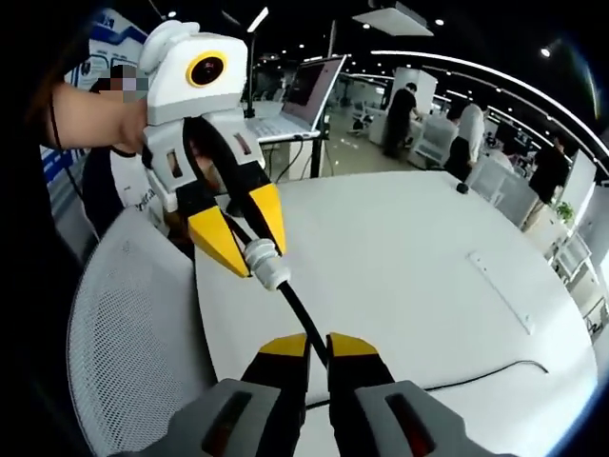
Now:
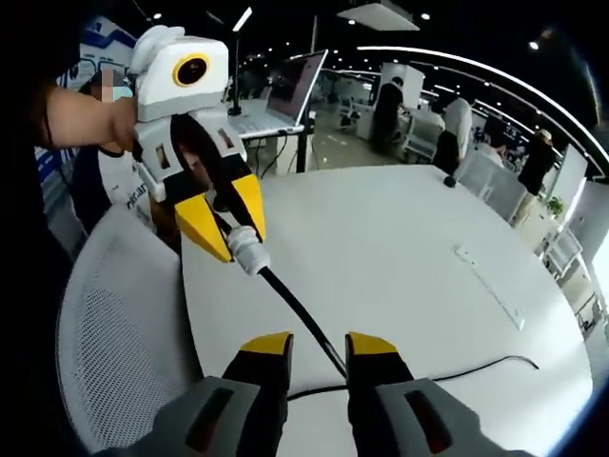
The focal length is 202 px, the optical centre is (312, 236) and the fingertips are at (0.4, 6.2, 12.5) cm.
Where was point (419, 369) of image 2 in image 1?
[430, 376]
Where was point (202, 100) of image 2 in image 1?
[217, 102]
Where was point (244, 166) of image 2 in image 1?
[262, 174]
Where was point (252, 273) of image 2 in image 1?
[271, 289]
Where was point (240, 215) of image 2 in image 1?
[258, 227]
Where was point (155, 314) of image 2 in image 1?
[168, 320]
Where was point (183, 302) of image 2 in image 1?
[196, 307]
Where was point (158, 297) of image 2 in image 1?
[171, 303]
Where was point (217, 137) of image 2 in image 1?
[233, 142]
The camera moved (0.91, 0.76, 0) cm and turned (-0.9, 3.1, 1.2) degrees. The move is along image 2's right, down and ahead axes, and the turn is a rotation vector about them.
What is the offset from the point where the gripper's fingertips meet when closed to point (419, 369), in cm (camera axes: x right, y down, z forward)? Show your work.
Same point in image 1: (430, 376)
Lens distortion: too large to triangulate
Depth ≈ 21.6 cm
Right of the camera ≈ 15.5 cm
Down from the camera ≈ 19.4 cm
From the fingertips = (right, down, depth) - fingertips = (15.5, 19.4, 21.6) - (0.4, 6.2, 12.5) = (15.1, 13.2, 9.1) cm
Between the fingers? no
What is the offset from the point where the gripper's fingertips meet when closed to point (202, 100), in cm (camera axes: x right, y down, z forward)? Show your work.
Same point in image 1: (217, 102)
Lens distortion: too large to triangulate
Depth ≈ 13.8 cm
Right of the camera ≈ -10.5 cm
Down from the camera ≈ -13.0 cm
From the fingertips = (right, down, depth) - fingertips = (-10.5, -13.0, 13.8) - (0.4, 6.2, 12.5) = (-10.9, -19.2, 1.3) cm
Between the fingers? no
